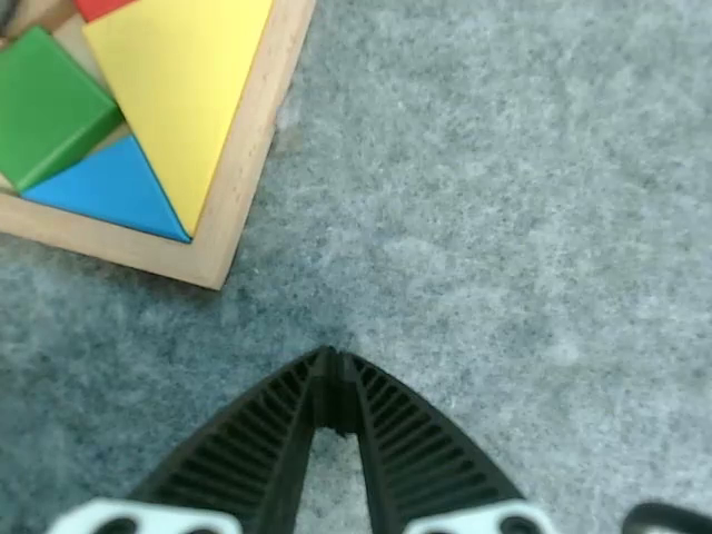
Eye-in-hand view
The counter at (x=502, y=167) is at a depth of 14.2cm.
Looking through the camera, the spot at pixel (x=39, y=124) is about 13.1cm away.
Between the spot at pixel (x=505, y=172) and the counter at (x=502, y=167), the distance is 0.2cm.
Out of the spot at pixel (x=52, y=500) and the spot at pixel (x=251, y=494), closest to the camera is the spot at pixel (x=251, y=494).
